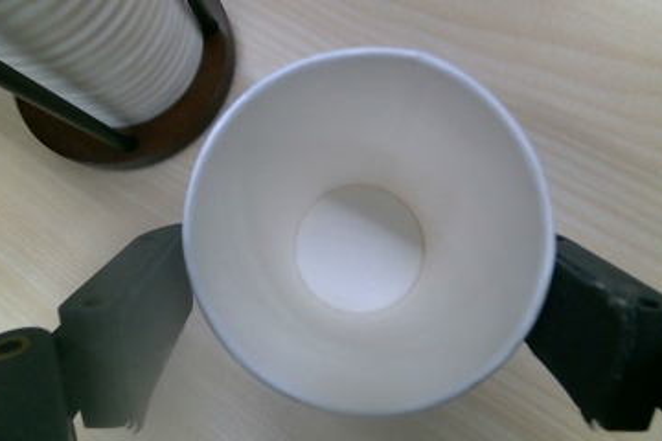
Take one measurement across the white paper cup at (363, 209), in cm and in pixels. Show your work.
Real size ≈ 8.1 cm
Opposite edges: (337, 51), (398, 412)
Size in pixels = √((398 - 337)² + (412 - 51)²) = 366 px
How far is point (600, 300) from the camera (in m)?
0.068
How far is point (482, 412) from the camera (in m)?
0.156
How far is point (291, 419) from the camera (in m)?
0.164
